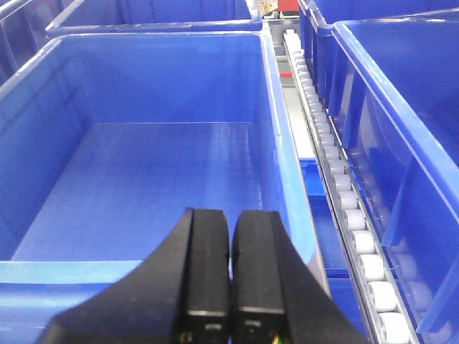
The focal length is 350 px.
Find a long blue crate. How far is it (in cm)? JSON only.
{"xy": [87, 16], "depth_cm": 68.0}
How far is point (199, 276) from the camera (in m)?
0.09
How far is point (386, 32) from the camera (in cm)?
54.4
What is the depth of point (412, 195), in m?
0.33
